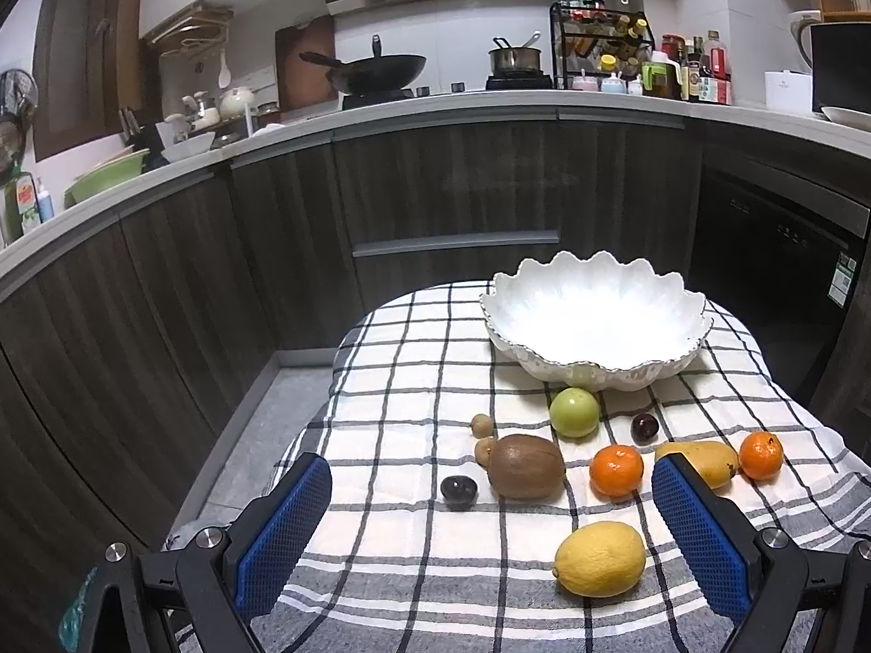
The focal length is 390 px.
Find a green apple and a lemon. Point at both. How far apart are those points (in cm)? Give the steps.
Green apple: pixel (575, 407), depth ≈ 35.2 cm
Lemon: pixel (600, 559), depth ≈ 21.0 cm
Difference across the image ≈ 7.6 cm
Depth difference = 35.2 − 21.0 = 14.2 cm
Straight-line distance = √(difference across the image² + depth difference²) = √(7.6² + 14.2²) = 16.1 cm
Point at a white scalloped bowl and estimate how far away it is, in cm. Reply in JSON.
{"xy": [593, 324], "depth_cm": 53.2}
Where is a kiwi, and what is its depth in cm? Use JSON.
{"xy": [526, 464], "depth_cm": 29.0}
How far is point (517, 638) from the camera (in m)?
0.208
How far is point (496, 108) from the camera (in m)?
0.841
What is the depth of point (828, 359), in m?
0.497
